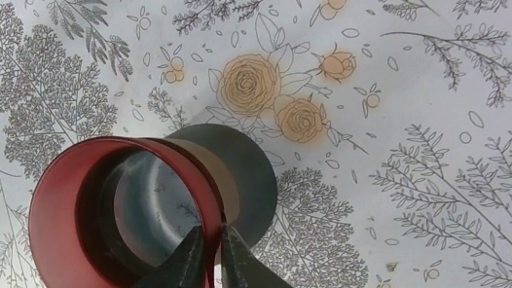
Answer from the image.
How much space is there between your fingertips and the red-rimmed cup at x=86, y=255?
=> Approx. 5.8 centimeters.
